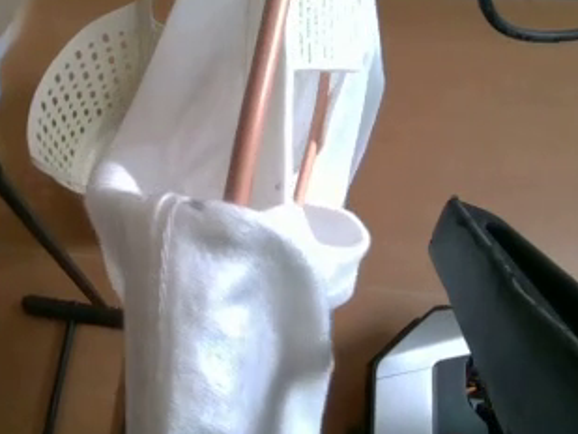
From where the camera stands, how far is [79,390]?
1.163m

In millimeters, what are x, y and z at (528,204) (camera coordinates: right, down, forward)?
(475, -22, 1357)

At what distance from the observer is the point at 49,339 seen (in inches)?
46.99

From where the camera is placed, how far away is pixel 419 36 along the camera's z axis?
149.2 cm

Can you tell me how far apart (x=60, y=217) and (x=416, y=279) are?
767mm

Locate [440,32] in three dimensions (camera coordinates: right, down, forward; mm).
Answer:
(331, -417, 1496)

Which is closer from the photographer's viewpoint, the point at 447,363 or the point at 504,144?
the point at 447,363

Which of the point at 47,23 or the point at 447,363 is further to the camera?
the point at 47,23

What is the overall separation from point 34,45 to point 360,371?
1084 mm

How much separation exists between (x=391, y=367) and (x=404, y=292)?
10.43 inches

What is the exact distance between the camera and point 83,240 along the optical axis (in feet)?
4.165

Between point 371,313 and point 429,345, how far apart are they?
0.222 m

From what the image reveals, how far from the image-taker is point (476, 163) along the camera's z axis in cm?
138.6

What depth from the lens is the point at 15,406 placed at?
113.9 centimetres

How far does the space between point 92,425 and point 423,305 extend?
705 millimetres

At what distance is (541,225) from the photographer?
1.343 meters

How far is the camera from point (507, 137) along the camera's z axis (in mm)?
1410

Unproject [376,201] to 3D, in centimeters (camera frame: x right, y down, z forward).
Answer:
(17.7, -3.2, 135.4)

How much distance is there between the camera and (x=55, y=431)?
3.709ft

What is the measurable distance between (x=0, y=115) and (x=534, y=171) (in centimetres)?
119.1
